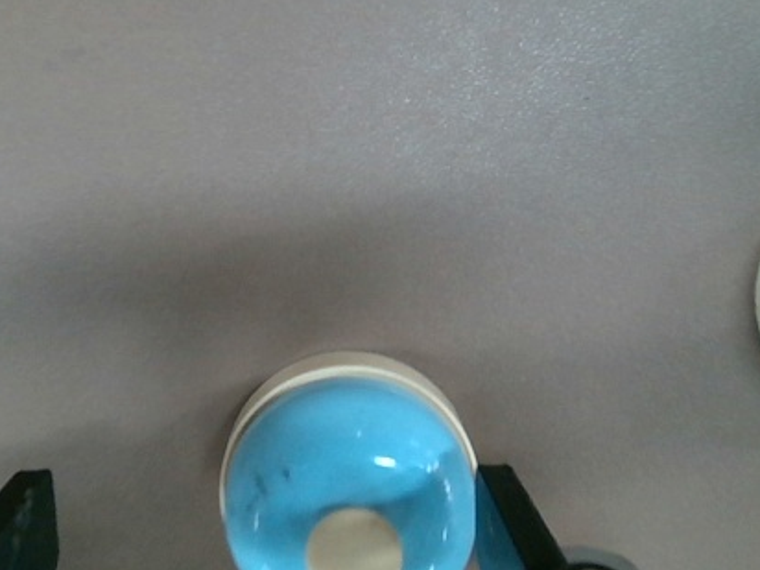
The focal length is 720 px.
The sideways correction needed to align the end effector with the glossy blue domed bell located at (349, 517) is 2 centimetres to the right.
